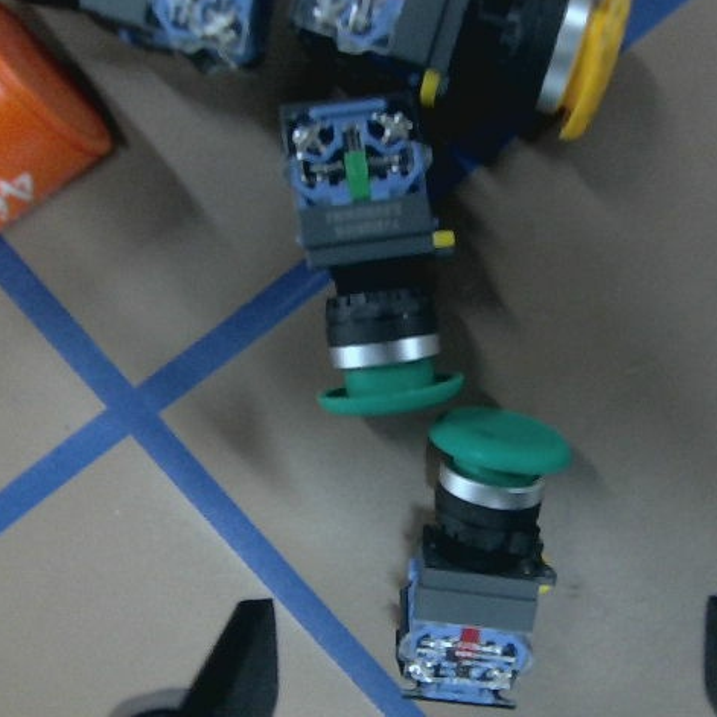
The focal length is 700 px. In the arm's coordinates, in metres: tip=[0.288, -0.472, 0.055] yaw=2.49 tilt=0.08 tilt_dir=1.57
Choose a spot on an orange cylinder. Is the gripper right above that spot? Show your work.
Orange cylinder: at (25, 131)
Going straight down, the gripper lands at: (481, 554)
Offset right in the image ≈ -0.102 m
Offset up in the image ≈ 0.107 m
Image right, in the arm's axes = (cos(yaw), sin(yaw)) = (cos(2.49), sin(2.49)) = (-0.795, 0.606)
Image up, in the arm's axes = (-sin(yaw), cos(yaw)) = (-0.606, -0.795)
Move = offset right × image right + offset up × image up = -0.102 × (-0.795, 0.606) + 0.107 × (-0.606, -0.795) = (0.016, -0.147) m
Goal = tip + move = (0.288, -0.472) + (0.016, -0.147) = (0.304, -0.619) m
Distance to move = √(0.016² + (-0.147)²) = 0.148 m
Lined up (within 0.02 m)? 0.148 ≥ 0.02, so no
